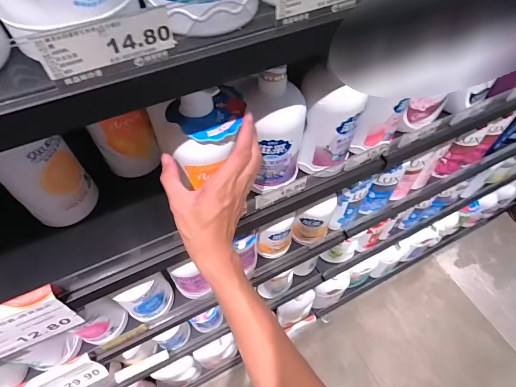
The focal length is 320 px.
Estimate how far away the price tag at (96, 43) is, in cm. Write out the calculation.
Edges: (39, 61), (168, 25)
True span ≈ 9.5 cm
Span in the image = √((168 - 39)² + (61 - 25)²) = 134 px
Depth = focal length × true span / span in the image = 320 × 9.5 / 134 = 22.7 cm
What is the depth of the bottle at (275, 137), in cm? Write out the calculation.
Edges: (267, 69), (283, 186)
True span ≈ 16.6 cm
Span in the image = √((283 - 267)² + (186 - 69)²) = 118 px
Depth = focal length × true span / span in the image = 320 × 16.6 / 118 = 45.0 cm
